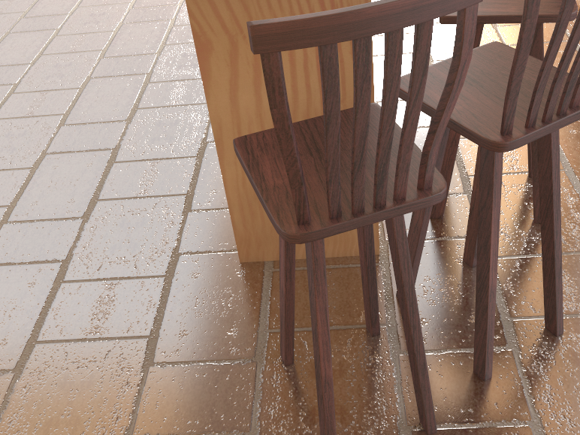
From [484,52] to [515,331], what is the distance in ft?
2.99

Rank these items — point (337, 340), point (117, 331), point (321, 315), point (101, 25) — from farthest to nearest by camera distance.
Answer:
point (101, 25) → point (117, 331) → point (337, 340) → point (321, 315)

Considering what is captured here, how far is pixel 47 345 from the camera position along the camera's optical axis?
7.70 feet

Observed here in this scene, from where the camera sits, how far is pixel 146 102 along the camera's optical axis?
3.68 meters

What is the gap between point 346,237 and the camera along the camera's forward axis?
2474 mm

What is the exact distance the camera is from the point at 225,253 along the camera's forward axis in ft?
8.61

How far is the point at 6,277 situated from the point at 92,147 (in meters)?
0.93

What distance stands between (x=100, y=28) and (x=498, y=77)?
3.54 meters

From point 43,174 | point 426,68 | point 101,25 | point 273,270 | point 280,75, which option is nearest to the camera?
point 280,75

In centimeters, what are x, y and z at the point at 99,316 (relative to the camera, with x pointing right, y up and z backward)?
(-69, -36, -243)

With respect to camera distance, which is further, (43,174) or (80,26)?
(80,26)

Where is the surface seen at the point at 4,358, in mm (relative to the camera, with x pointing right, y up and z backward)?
(-978, -485, -2322)

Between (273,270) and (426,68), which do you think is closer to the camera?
(426,68)

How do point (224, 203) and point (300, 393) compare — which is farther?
point (224, 203)

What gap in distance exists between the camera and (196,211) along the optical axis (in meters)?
2.86

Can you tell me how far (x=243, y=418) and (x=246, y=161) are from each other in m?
0.87

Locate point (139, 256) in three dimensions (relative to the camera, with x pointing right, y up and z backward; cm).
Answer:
(-60, -15, -267)

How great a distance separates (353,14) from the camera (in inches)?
40.3

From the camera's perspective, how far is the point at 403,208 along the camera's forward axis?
1.38 metres

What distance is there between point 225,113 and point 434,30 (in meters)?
2.31

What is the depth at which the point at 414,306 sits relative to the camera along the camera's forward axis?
1662 millimetres

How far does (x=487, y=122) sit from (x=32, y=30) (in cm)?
403

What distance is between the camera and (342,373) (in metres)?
2.11
